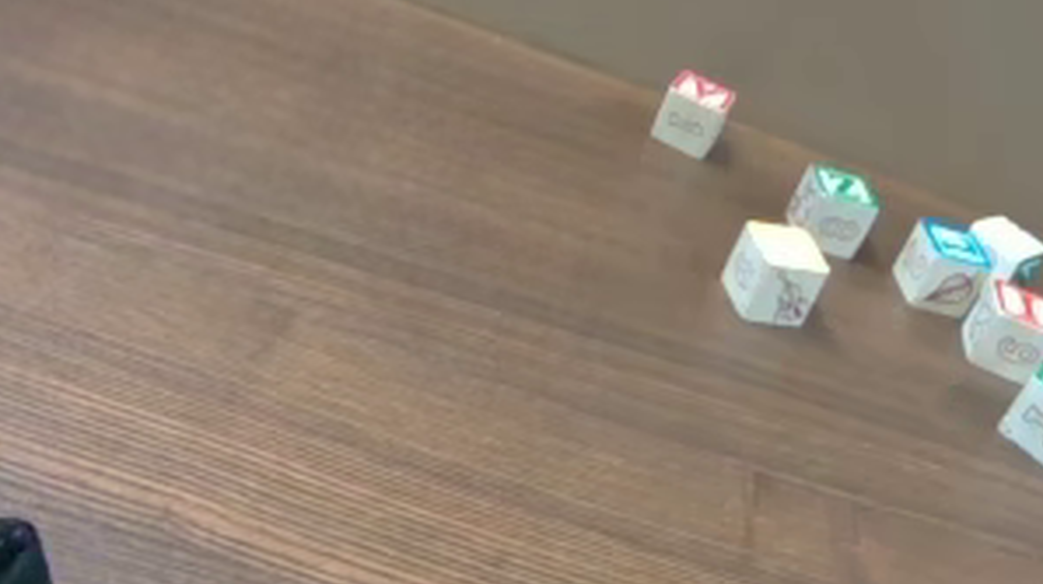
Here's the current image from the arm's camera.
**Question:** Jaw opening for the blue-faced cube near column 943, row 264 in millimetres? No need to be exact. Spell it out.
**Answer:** Thirty-nine millimetres

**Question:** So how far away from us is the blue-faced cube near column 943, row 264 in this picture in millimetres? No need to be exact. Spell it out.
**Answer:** Five hundred fourteen millimetres

